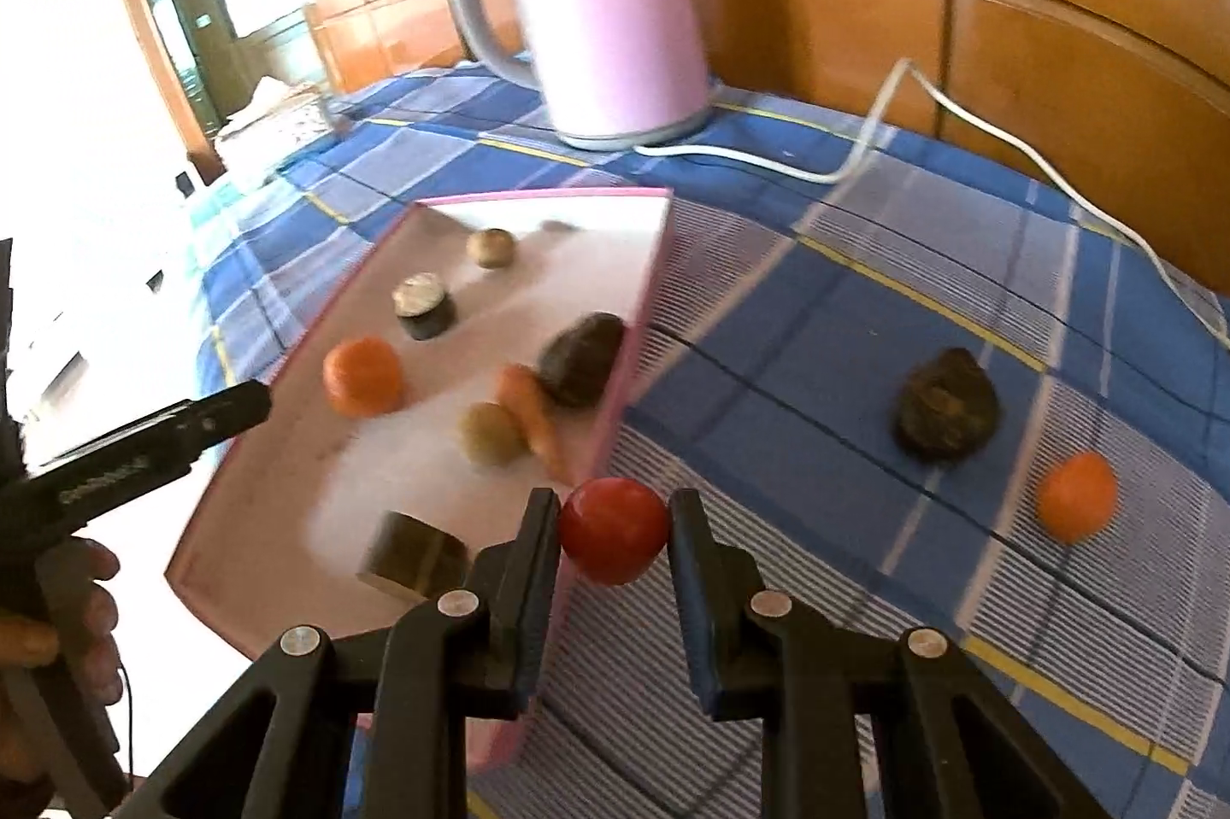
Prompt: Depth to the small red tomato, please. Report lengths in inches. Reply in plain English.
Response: Maybe 4.1 inches.

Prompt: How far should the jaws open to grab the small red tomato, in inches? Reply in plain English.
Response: Roughly 0.9 inches.

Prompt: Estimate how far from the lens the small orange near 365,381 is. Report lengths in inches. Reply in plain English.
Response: It's roughly 9.0 inches from the lens.

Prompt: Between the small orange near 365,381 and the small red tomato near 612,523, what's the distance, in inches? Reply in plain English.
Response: About 6.7 inches, straight-line.

